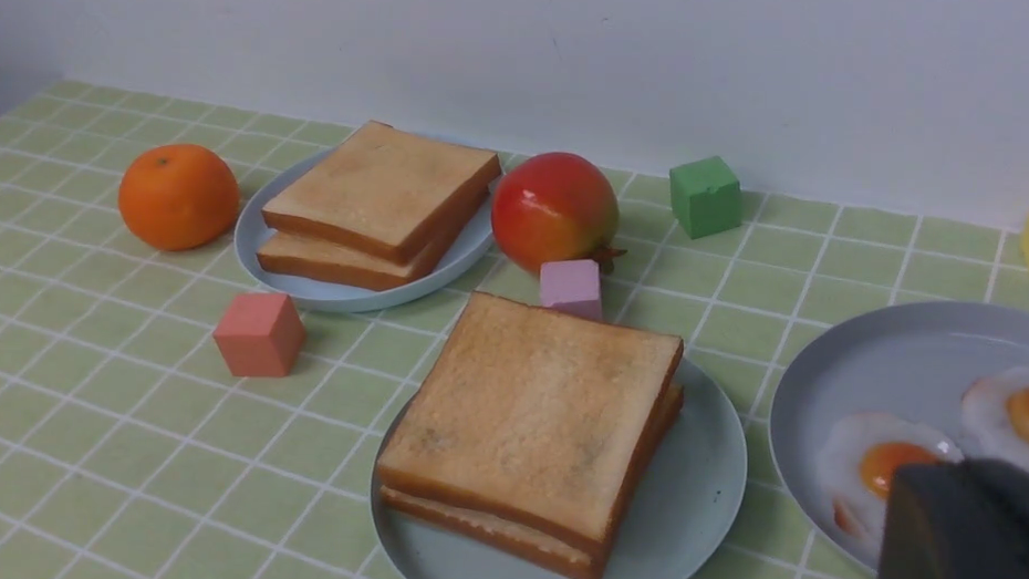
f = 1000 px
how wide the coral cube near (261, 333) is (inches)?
2.1
